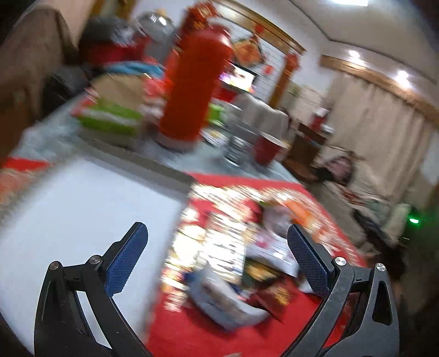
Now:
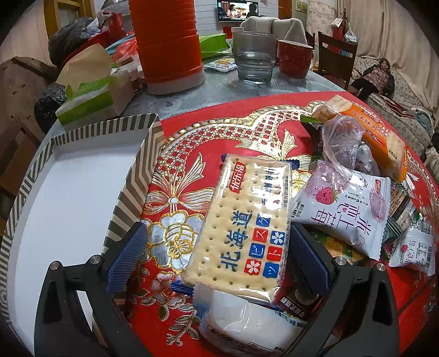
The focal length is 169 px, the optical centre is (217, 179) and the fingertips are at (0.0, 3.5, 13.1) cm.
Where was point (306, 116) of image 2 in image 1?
[259, 198]
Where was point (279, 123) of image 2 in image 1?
[241, 199]
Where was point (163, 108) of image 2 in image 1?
[167, 160]
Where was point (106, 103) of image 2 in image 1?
[127, 132]
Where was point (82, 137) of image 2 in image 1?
[117, 156]
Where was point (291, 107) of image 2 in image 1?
[251, 189]
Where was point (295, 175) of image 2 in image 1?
[247, 232]
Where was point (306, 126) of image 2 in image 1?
[258, 205]
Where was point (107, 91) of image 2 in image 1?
[134, 126]
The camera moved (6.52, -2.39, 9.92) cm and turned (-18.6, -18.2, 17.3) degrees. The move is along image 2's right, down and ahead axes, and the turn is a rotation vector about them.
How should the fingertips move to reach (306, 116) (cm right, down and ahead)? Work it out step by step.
In image 1: (259, 198)
Lens distortion: too large to triangulate
Depth by eye ~ 16.9 cm
Right of the camera ~ 10.5 cm
Down from the camera ~ -7.3 cm
From the fingertips = (right, down, depth) - fingertips = (10.5, -7.3, 16.9) - (0.0, 3.5, 13.1) = (10.5, -10.8, 3.8) cm
Is that point where the fingertips would close? no
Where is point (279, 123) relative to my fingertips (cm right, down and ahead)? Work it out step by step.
In image 1: (241, 199)
Lens distortion: too large to triangulate
Depth by eye ~ 19.8 cm
Right of the camera ~ 8.0 cm
Down from the camera ~ -7.1 cm
From the fingertips = (right, down, depth) - fingertips = (8.0, -7.1, 19.8) - (0.0, 3.5, 13.1) = (8.0, -10.6, 6.7) cm
Is that point where the fingertips would close? no
